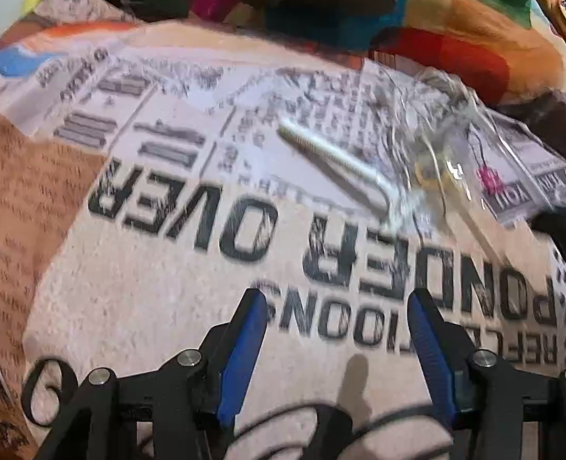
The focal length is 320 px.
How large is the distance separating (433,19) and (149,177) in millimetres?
349

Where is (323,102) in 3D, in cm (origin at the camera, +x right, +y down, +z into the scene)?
(2.9, -9.9, 23.4)

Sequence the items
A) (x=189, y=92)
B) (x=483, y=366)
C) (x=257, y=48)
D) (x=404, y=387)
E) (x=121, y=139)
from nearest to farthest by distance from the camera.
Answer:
(x=483, y=366)
(x=404, y=387)
(x=121, y=139)
(x=189, y=92)
(x=257, y=48)

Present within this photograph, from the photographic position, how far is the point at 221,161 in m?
0.20

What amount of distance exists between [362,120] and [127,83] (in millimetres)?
201

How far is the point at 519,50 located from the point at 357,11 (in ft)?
0.74

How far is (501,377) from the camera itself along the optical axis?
6.2 centimetres

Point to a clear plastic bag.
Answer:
[441, 159]

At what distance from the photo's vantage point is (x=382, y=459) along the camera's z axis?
12.5 centimetres

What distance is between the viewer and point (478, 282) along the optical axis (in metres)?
0.17

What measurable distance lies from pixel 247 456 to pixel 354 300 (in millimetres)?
98

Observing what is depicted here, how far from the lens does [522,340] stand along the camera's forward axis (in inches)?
6.19

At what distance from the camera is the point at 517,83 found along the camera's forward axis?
0.940ft

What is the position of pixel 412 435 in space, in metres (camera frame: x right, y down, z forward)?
(0.061, 0.107, 0.132)

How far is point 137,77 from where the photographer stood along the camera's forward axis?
237mm

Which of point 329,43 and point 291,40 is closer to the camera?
point 291,40

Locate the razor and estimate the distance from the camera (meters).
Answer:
(337,166), 0.205 meters

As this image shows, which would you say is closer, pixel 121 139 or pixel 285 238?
pixel 285 238

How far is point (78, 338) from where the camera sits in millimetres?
140
